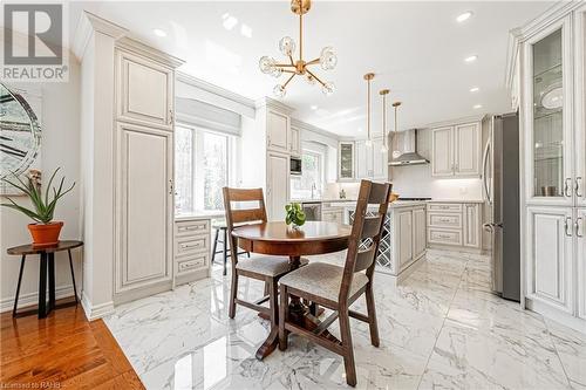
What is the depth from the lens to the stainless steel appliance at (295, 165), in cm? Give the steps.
Opposite edges: (295, 157), (295, 174)
Real span across the line of sight: about 34.8 cm
Apparent span = 174 - 157 = 17 px
Focal length: about 240 px
Depth = focal length * real span / apparent span = 240 * 34.8 / 17 = 491.3 cm
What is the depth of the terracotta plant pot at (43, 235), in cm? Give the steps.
Opposite edges: (27, 226), (63, 226)
Real span across the line of sight: about 30.8 cm
Apparent span = 63 - 27 = 36 px
Depth = focal length * real span / apparent span = 240 * 30.8 / 36 = 205.3 cm
